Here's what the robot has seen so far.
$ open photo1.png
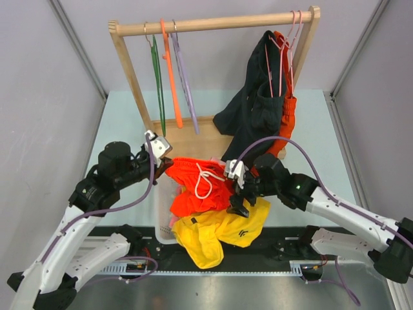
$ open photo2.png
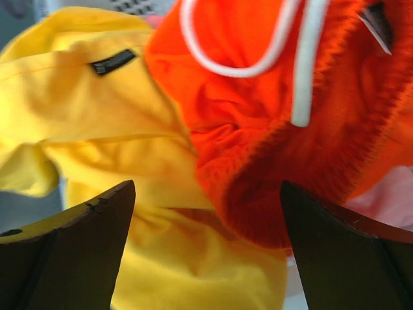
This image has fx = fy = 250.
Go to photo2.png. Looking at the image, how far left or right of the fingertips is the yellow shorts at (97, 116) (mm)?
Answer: Close to 75 millimeters left.
